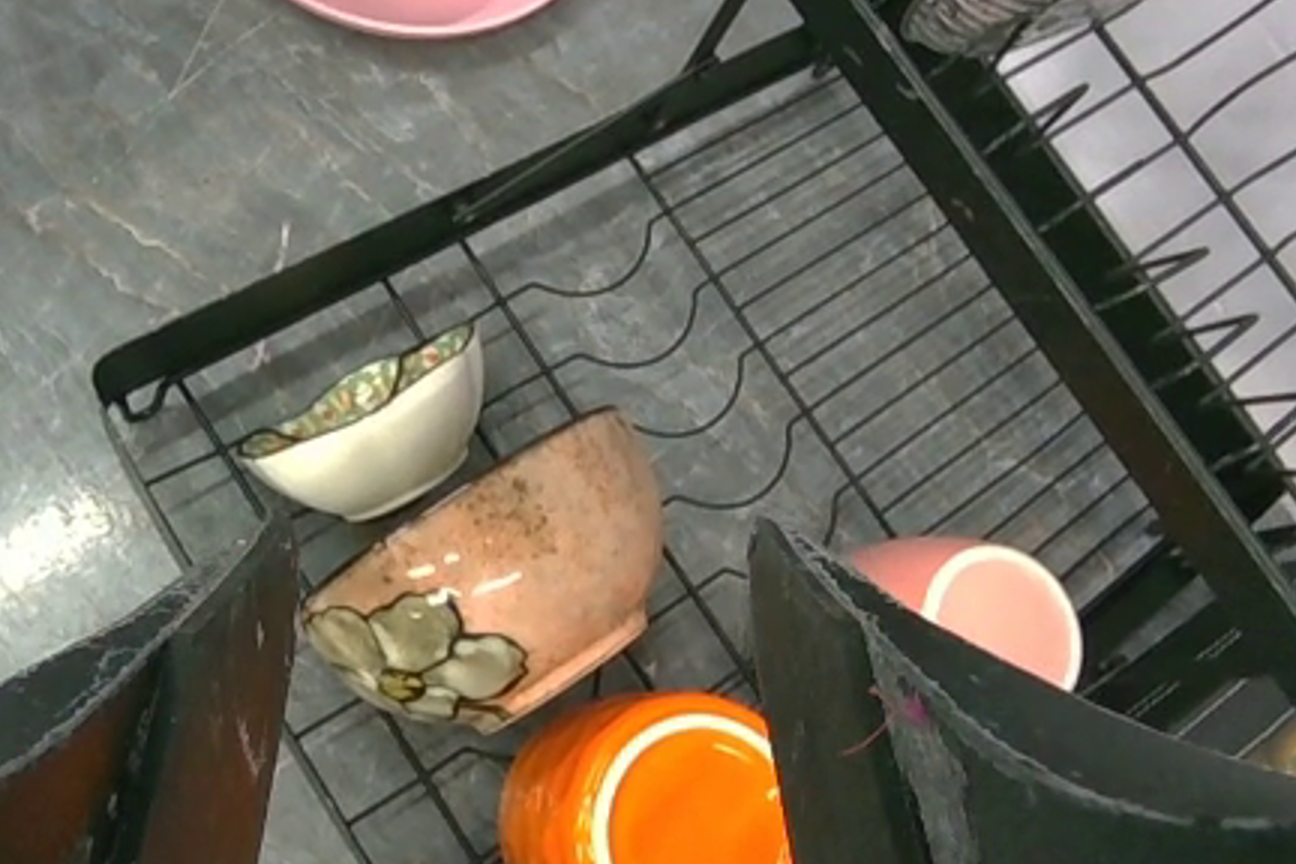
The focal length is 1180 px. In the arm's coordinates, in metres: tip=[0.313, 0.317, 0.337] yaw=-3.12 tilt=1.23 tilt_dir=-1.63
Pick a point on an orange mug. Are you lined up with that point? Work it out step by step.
Orange mug: at (664, 835)
Where the gripper would land if it went straight down: (323, 734)
Gap right in the picture ≈ 0.094 m
Gap up in the picture ≈ -0.036 m
Picture right, in the arm's axes = (cos(yaw), sin(yaw)) = (cos(-3.12), sin(-3.12)) = (-1.000, -0.022)
Picture up, in the arm's axes = (-sin(yaw), cos(yaw)) = (0.022, -1.000)
Move = gap right * picture right + gap up * picture up = 0.094 * (-1.000, -0.022) + (-0.036) * (0.022, -1.000) = (-0.095, 0.034) m
Goal = tip + move = (0.313, 0.317) + (-0.095, 0.034) = (0.218, 0.351) m
Distance to move = sqrt((-0.095)^2 + 0.034^2) = 0.101 m
Lined up (within 0.02 m)? 0.101 >= 0.02, so no
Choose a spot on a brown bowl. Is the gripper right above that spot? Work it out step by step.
Brown bowl: at (481, 568)
Where the gripper would land if it went straight down: (323, 734)
Gap right in the picture ≈ 0.032 m
Gap up in the picture ≈ 0.036 m
Picture right, in the arm's axes = (cos(yaw), sin(yaw)) = (cos(-3.12), sin(-3.12)) = (-1.000, -0.022)
Picture up, in the arm's axes = (-sin(yaw), cos(yaw)) = (0.022, -1.000)
Move = gap right * picture right + gap up * picture up = 0.032 * (-1.000, -0.022) + 0.036 * (0.022, -1.000) = (-0.031, -0.037) m
Goal = tip + move = (0.313, 0.317) + (-0.031, -0.037) = (0.282, 0.280) m
Distance to move = sqrt((-0.031)^2 + (-0.037)^2) = 0.048 m
Lined up (within 0.02 m)? 0.048 >= 0.02, so no
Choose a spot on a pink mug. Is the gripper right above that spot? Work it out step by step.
Pink mug: at (967, 598)
Where the gripper would land if it went straight down: (323, 734)
Gap right in the picture ≈ 0.193 m
Gap up in the picture ≈ 0.036 m
Picture right, in the arm's axes = (cos(yaw), sin(yaw)) = (cos(-3.12), sin(-3.12)) = (-1.000, -0.022)
Picture up, in the arm's axes = (-sin(yaw), cos(yaw)) = (0.022, -1.000)
Move = gap right * picture right + gap up * picture up = 0.193 * (-1.000, -0.022) + 0.036 * (0.022, -1.000) = (-0.192, -0.040) m
Goal = tip + move = (0.313, 0.317) + (-0.192, -0.040) = (0.121, 0.277) m
Distance to move = sqrt((-0.192)^2 + (-0.040)^2) = 0.196 m
Lined up (within 0.02 m)? 0.196 >= 0.02, so no
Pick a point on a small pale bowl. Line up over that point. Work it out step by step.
Small pale bowl: at (379, 433)
Where the gripper would land if it went straight down: (323, 734)
Gap right in the picture ≈ 0.006 m
Gap up in the picture ≈ 0.091 m
Picture right, in the arm's axes = (cos(yaw), sin(yaw)) = (cos(-3.12), sin(-3.12)) = (-1.000, -0.022)
Picture up, in the arm's axes = (-sin(yaw), cos(yaw)) = (0.022, -1.000)
Move = gap right * picture right + gap up * picture up = 0.006 * (-1.000, -0.022) + 0.091 * (0.022, -1.000) = (-0.004, -0.091) m
Goal = tip + move = (0.313, 0.317) + (-0.004, -0.091) = (0.309, 0.226) m
Distance to move = sqrt((-0.004)^2 + (-0.091)^2) = 0.091 m
Lined up before moving (within 0.02 m)? 0.091 >= 0.02, so no
